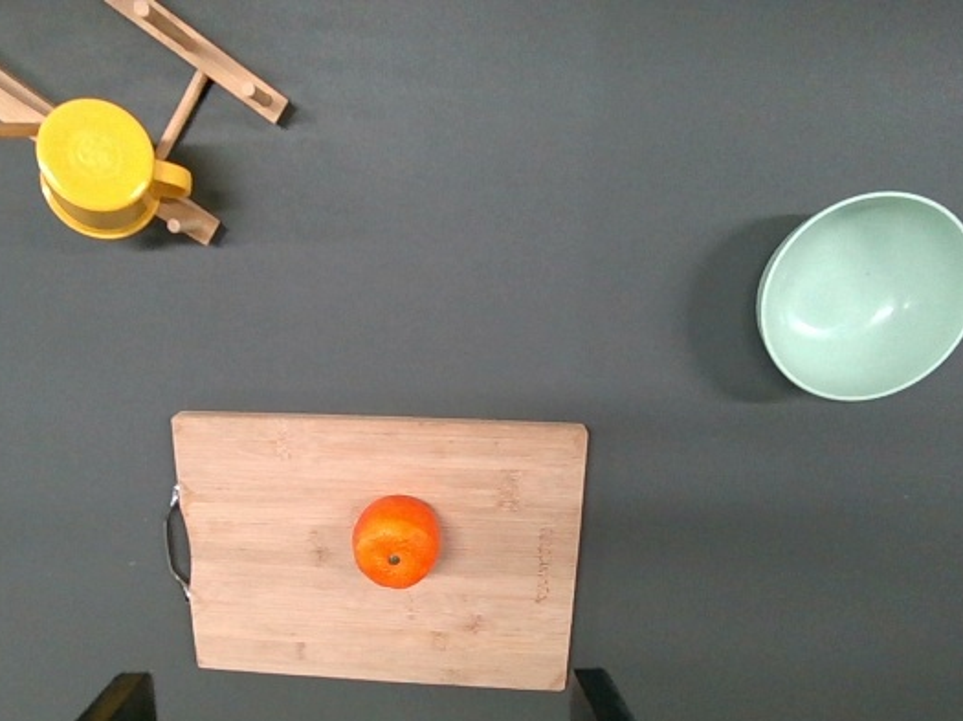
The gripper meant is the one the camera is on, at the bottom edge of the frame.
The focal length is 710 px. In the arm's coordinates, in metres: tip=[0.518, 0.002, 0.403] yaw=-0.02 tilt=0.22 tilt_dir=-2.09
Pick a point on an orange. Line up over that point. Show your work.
Orange: pixel (395, 532)
Spot straight below the gripper: (452, 383)
Offset right in the picture ≈ -0.039 m
Offset up in the picture ≈ -0.100 m
Picture right, in the arm's axes = (cos(yaw), sin(yaw)) = (cos(-0.02), sin(-0.02)) = (1.000, -0.020)
Picture up, in the arm's axes = (-sin(yaw), cos(yaw)) = (0.020, 1.000)
Move = offset right * picture right + offset up * picture up = -0.039 * (1.000, -0.020) + (-0.100) * (0.020, 1.000) = (-0.041, -0.099) m
Goal = tip + move = (0.518, 0.002) + (-0.041, -0.099) = (0.477, -0.097) m
Distance to move = sqrt((-0.041)^2 + (-0.099)^2) = 0.107 m
Lined up already (within 0.02 m)? 0.107 >= 0.02, so no
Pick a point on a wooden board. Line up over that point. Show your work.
Wooden board: pixel (277, 487)
Spot straight below the gripper: (452, 383)
Offset right in the picture ≈ -0.141 m
Offset up in the picture ≈ -0.083 m
Picture right, in the arm's axes = (cos(yaw), sin(yaw)) = (cos(-0.02), sin(-0.02)) = (1.000, -0.020)
Picture up, in the arm's axes = (-sin(yaw), cos(yaw)) = (0.020, 1.000)
Move = offset right * picture right + offset up * picture up = -0.141 * (1.000, -0.020) + (-0.083) * (0.020, 1.000) = (-0.143, -0.080) m
Goal = tip + move = (0.518, 0.002) + (-0.143, -0.080) = (0.375, -0.078) m
Distance to move = sqrt((-0.143)^2 + (-0.080)^2) = 0.164 m
Lined up already (within 0.02 m)? 0.164 >= 0.02, so no
